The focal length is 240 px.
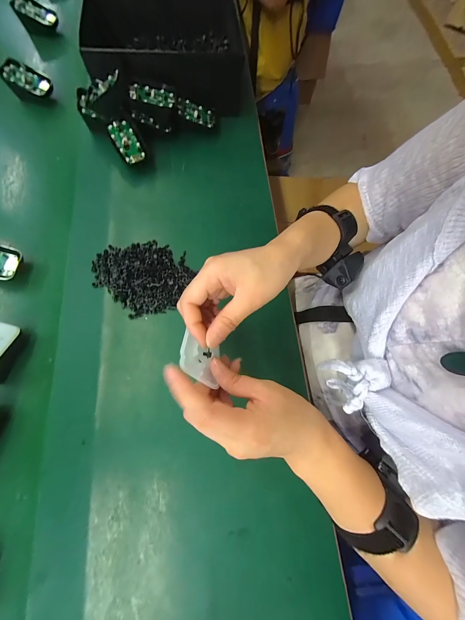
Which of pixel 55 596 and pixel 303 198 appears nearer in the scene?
pixel 55 596

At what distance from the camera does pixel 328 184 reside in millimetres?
786

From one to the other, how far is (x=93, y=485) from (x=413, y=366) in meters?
0.319

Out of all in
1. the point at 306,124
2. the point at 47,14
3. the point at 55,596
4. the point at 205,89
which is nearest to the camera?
the point at 55,596

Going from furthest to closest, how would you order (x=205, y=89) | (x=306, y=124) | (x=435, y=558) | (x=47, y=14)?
(x=306, y=124) > (x=47, y=14) > (x=205, y=89) > (x=435, y=558)

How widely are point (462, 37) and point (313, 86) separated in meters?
1.048

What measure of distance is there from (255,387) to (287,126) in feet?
3.962

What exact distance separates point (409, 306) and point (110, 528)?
34.4cm

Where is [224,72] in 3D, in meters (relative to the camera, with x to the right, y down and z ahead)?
(-0.012, -0.349, 0.346)

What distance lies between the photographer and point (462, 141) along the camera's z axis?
0.182 meters

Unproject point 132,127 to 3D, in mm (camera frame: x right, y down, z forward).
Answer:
(-149, -273, 353)

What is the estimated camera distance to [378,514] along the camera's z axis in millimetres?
192

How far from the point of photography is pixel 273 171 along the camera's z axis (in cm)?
112.5

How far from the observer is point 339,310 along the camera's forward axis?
31.1 centimetres

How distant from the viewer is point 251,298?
0.677ft

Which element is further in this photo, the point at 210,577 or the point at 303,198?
the point at 303,198

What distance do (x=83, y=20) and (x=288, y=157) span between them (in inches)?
36.00

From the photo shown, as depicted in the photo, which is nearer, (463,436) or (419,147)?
(463,436)

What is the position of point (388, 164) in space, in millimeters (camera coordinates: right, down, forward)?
(166, -155, 252)

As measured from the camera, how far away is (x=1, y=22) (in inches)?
28.41

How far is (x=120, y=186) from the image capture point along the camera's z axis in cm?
34.7

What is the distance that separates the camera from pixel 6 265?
293mm

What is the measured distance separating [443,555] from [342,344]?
0.624 ft
